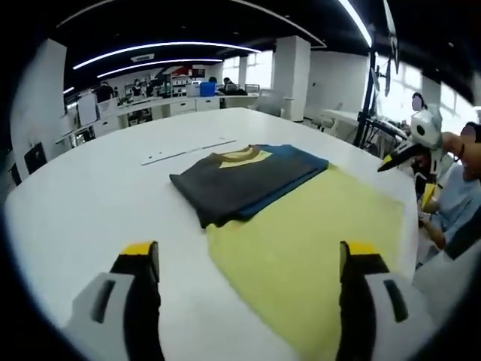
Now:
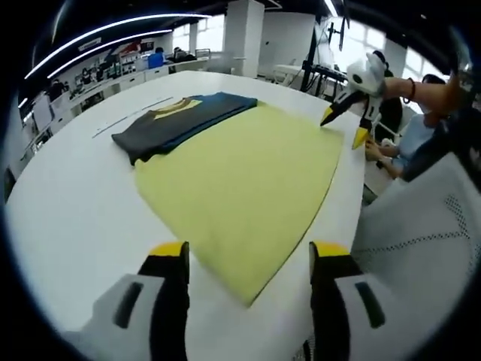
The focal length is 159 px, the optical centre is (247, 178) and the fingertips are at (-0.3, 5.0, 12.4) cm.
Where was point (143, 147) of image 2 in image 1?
[217, 209]
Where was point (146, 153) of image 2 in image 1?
[222, 217]
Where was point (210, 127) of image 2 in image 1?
[288, 193]
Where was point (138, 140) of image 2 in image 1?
[206, 193]
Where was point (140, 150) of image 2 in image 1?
[214, 211]
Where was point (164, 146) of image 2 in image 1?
[242, 212]
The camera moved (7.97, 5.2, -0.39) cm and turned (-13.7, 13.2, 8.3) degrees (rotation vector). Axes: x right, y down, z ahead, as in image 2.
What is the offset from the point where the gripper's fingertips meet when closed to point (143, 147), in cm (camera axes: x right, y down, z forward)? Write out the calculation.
In image 1: (217, 209)
Lens distortion: too large to triangulate
Depth ≈ 22.4 cm
Right of the camera ≈ -17.7 cm
Down from the camera ≈ -5.1 cm
From the fingertips = (right, down, depth) - fingertips = (-17.7, -5.1, 22.4) - (-0.3, 5.0, 12.4) = (-17.4, -10.1, 10.0) cm
Between the fingers? no
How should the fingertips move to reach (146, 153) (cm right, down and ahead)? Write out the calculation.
In image 1: (222, 217)
Lens distortion: too large to triangulate
Depth ≈ 21.7 cm
Right of the camera ≈ -16.3 cm
Down from the camera ≈ -4.0 cm
From the fingertips = (right, down, depth) - fingertips = (-16.3, -4.0, 21.7) - (-0.3, 5.0, 12.4) = (-16.0, -9.0, 9.3) cm
Between the fingers? no
